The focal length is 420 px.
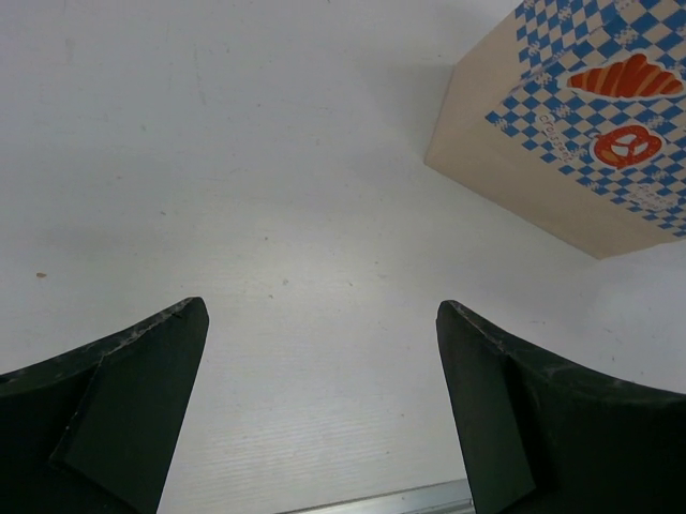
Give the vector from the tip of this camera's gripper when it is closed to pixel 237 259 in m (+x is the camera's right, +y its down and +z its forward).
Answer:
(-0.085, -0.018, 0.242)

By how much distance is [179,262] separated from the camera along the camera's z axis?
0.37m

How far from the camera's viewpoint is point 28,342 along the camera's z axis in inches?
12.87

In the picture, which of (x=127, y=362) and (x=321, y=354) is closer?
(x=127, y=362)

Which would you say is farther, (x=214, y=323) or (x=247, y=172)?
(x=247, y=172)

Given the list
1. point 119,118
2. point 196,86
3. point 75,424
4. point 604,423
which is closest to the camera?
point 604,423

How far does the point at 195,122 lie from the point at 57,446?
377 mm

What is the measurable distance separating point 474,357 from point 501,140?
0.35 m

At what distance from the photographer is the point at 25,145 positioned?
349 mm

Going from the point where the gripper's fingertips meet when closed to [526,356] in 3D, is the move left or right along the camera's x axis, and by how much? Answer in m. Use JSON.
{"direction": "right", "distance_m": 0.047}

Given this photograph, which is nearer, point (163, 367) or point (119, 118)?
point (163, 367)

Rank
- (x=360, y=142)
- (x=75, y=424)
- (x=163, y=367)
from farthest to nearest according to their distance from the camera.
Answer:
1. (x=360, y=142)
2. (x=163, y=367)
3. (x=75, y=424)

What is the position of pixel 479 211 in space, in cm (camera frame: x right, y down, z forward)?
(17.0, -5.8, 49.4)

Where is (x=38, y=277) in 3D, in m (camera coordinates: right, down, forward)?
(-0.240, 0.014, 0.336)

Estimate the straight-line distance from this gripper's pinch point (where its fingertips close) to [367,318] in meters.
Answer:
0.28

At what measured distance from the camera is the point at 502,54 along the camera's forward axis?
0.40 metres

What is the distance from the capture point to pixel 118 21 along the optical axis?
0.39 metres

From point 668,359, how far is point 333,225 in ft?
1.61

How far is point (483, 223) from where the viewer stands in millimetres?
493

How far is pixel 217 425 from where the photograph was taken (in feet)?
1.18

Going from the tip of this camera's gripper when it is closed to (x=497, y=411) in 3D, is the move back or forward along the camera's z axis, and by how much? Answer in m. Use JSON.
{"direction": "back", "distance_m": 0.057}

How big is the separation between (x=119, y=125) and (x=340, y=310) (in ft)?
0.87

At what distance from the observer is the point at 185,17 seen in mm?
415

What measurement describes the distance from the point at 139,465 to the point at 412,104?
1.550ft

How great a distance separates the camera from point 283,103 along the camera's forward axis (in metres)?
0.43

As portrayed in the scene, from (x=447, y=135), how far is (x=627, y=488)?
427 mm

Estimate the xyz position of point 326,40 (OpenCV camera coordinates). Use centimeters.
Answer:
(-0.9, -24.6, 46.5)
